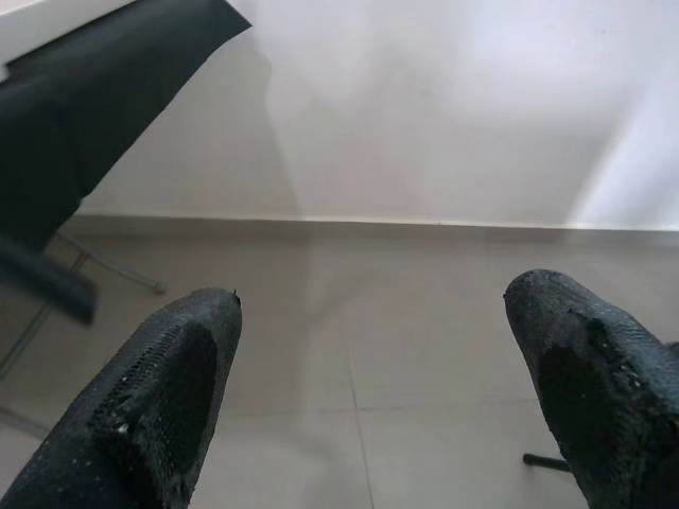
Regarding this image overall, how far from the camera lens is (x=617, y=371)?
6.4 centimetres

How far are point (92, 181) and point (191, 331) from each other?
1.597 ft

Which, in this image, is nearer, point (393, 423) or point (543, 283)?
point (543, 283)

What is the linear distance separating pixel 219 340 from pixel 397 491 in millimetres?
895

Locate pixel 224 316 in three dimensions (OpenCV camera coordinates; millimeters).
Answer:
(-24, 14, 91)

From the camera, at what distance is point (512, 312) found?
0.331 ft

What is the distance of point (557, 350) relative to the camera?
8.0cm

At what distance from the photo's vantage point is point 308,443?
88.0cm

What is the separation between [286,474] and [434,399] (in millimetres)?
362

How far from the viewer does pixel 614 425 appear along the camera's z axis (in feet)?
0.208

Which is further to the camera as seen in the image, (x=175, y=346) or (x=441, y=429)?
(x=441, y=429)

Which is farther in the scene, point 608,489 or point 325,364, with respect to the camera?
point 325,364

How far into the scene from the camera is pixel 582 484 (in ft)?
0.245

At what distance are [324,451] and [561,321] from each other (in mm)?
892

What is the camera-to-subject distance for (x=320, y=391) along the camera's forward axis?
955 mm

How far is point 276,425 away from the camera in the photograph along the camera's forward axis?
895 millimetres

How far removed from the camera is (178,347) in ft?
0.233

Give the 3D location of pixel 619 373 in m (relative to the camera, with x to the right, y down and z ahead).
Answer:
(0.042, 0.019, 0.064)

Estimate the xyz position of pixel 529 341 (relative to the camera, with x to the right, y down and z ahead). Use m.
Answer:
(0.041, 0.020, 0.092)

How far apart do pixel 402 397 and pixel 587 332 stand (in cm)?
96.0

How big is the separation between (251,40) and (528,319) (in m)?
1.000
